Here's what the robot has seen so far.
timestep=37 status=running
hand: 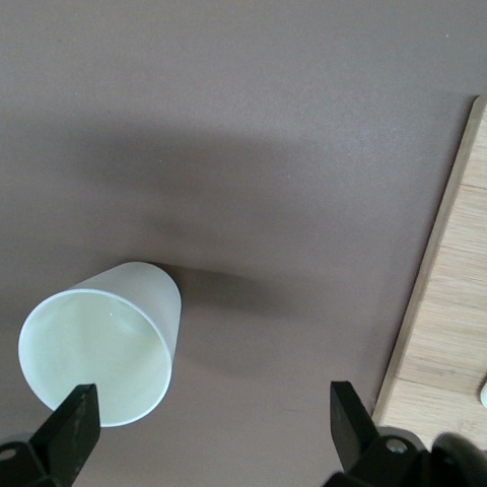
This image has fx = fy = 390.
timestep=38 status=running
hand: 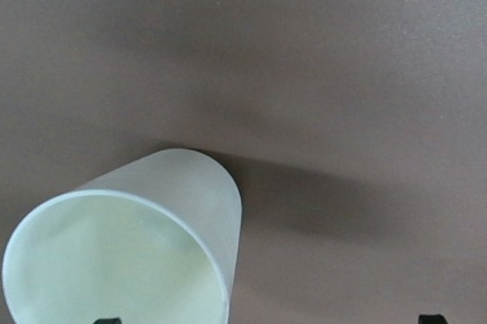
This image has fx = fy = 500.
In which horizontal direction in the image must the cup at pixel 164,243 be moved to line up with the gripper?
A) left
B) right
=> B)
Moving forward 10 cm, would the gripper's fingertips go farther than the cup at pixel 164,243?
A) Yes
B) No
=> A)
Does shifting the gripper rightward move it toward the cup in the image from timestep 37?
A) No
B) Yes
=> A)
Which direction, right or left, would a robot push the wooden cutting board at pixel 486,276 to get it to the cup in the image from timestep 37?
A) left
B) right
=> A)
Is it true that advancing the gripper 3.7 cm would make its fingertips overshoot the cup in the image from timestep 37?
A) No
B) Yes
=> A)
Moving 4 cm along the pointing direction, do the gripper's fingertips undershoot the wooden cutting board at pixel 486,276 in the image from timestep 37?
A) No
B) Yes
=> B)
